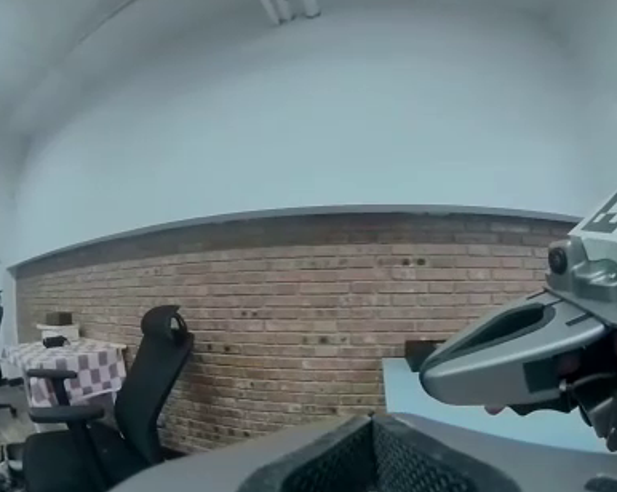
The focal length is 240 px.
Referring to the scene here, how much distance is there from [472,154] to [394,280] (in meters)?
0.68

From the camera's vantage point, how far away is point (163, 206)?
128.0cm

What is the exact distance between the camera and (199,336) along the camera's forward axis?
1.23 meters

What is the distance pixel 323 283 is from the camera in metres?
1.11

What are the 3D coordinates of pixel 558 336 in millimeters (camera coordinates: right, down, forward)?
(116, 38, 70)

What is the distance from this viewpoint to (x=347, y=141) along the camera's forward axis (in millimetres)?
1072

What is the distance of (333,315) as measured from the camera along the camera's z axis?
1.06 m

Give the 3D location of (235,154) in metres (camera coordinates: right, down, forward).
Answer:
(-0.362, -0.452, 1.212)

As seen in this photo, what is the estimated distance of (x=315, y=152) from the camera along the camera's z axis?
1099 mm

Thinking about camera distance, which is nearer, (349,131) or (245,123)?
(349,131)

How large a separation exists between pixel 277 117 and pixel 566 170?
1457 millimetres

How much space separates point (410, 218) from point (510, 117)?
755 mm

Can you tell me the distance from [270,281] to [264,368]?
425 mm

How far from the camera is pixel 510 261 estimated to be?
35.11 inches

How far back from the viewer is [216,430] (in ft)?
3.64

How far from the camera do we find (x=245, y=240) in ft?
4.12

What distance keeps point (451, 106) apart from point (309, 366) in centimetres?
142.6

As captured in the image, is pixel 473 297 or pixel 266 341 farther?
pixel 266 341

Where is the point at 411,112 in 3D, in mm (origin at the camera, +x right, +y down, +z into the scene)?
(445, -646, 1028)

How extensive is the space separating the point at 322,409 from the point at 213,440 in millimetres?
706

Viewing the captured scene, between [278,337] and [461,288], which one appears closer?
[461,288]
